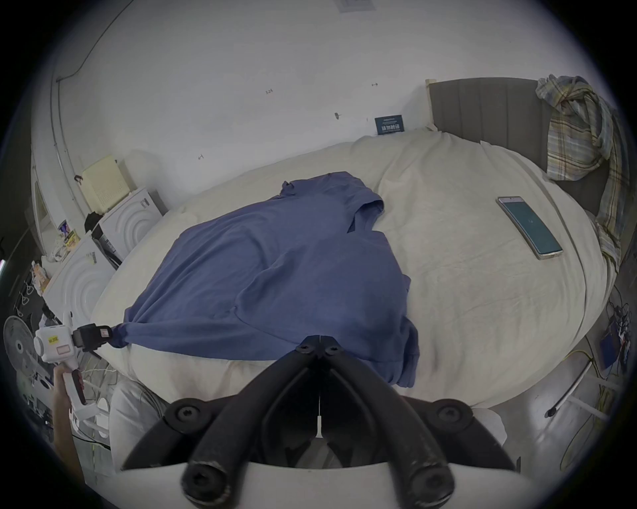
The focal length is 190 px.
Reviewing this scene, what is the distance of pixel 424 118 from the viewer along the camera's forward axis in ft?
2.85

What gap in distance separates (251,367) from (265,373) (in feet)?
0.51

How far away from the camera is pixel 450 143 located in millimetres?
510

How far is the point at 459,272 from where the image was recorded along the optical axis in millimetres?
195

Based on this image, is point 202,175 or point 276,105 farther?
point 202,175

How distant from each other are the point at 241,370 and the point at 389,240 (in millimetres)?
274

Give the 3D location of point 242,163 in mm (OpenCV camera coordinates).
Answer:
(-523, -630, 1141)

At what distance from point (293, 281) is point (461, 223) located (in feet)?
0.93

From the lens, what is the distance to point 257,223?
423 mm

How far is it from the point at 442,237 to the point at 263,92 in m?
1.23

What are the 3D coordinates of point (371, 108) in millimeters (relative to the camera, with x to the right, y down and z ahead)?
(317, -881, 883)

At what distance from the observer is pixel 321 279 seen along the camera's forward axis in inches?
9.39

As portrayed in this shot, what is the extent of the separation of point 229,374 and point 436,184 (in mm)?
505

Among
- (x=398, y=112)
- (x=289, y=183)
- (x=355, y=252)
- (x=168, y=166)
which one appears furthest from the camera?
(x=168, y=166)

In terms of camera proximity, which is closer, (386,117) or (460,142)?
(460,142)

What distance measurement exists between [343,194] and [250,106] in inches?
40.81

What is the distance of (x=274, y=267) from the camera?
269 millimetres

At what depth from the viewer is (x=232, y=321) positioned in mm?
227

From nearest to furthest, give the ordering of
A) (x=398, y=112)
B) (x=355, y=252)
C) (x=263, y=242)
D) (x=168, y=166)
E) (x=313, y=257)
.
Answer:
(x=355, y=252)
(x=313, y=257)
(x=263, y=242)
(x=398, y=112)
(x=168, y=166)

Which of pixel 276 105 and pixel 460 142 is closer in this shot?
pixel 460 142

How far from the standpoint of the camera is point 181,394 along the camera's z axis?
0.553 ft

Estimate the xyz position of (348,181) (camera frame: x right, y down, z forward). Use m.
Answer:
(0.072, -0.178, 0.433)

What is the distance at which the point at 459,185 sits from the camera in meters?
0.32
